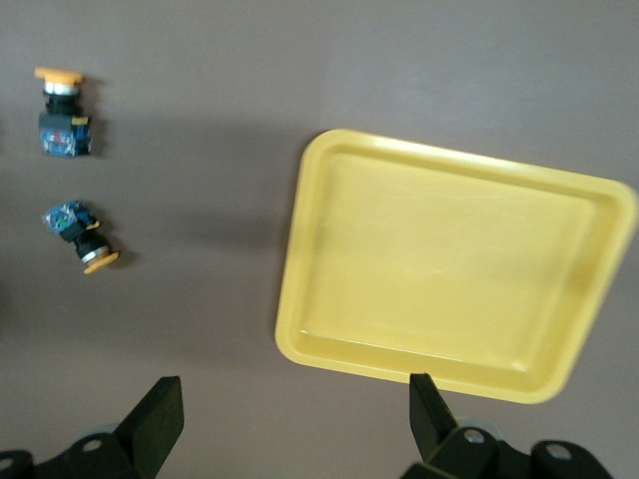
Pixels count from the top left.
- Estimate depth: the surface at (548,35). [m] Number only.
= 0.357
- Estimate depth: the surface at (319,402). [m] Number only.
= 0.491
- Estimate depth: the surface at (505,179). [m] Number only.
= 0.388
- Estimate depth: the surface at (40,261). [m] Number only.
= 0.454
